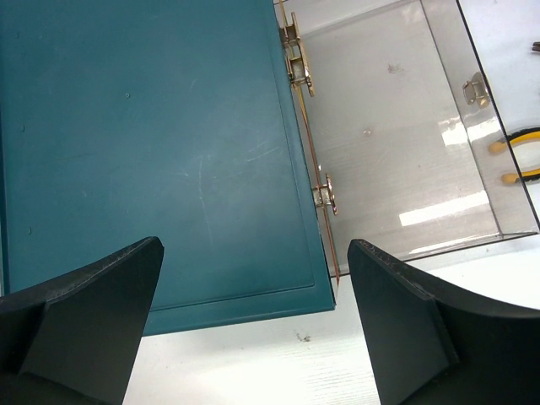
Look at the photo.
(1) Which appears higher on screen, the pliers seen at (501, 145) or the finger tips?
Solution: the pliers seen at (501, 145)
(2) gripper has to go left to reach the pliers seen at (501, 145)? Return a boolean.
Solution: false
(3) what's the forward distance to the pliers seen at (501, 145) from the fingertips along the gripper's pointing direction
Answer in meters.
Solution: 0.216
